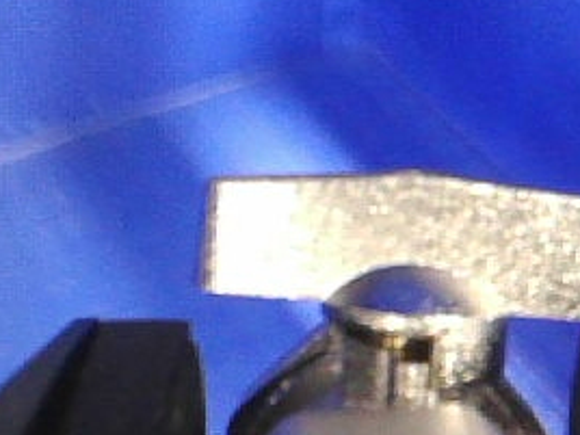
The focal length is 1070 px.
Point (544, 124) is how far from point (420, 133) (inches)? about 2.9 in
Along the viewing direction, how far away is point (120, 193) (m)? about 0.475 m
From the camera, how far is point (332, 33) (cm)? about 54.1 cm
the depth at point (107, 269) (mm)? about 444 mm
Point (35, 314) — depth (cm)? about 42.7 cm
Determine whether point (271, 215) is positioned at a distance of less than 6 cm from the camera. no
